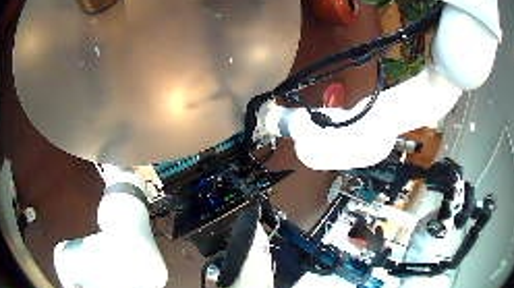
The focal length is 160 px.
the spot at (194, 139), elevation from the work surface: 0.0 centimetres.
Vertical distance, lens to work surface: 36.0 centimetres.
